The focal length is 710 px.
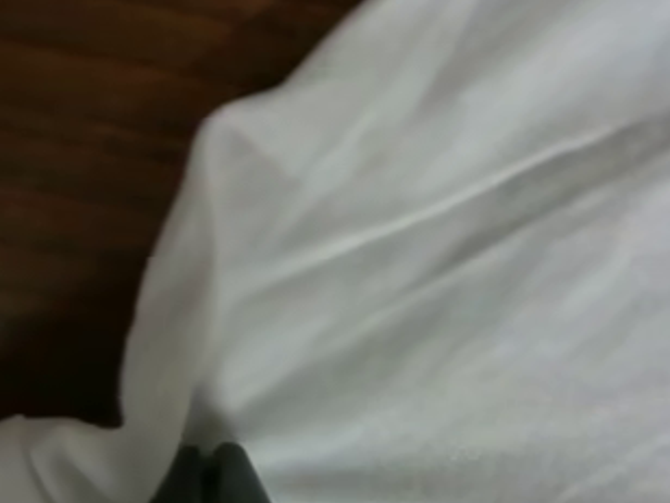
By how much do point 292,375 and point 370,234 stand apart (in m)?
0.02

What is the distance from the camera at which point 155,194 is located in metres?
0.09

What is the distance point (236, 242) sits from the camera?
9.3 cm

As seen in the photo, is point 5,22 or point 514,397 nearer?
point 5,22

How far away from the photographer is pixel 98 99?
0.286 feet

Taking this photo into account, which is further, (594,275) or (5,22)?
(594,275)

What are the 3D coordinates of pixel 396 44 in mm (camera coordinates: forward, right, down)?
(92, 8, -26)

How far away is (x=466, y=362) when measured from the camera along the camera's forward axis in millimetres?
103

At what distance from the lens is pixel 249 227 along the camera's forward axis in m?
0.09

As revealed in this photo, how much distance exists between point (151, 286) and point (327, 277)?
0.078 ft

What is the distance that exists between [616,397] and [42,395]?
82 mm

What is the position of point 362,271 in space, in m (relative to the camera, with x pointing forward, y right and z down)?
(0.098, 0.003, 0.003)

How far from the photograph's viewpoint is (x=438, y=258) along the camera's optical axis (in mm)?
101

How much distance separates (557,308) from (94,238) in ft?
0.21

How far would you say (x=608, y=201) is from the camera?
0.341 feet

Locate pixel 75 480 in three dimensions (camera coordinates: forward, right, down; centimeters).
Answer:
(9.3, -3.5, 3.1)

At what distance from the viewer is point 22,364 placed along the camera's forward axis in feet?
0.30

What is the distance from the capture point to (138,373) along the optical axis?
3.68 inches

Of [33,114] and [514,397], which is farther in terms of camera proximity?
[514,397]

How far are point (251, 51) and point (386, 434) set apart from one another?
0.06 m

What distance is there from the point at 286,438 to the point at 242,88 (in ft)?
0.16
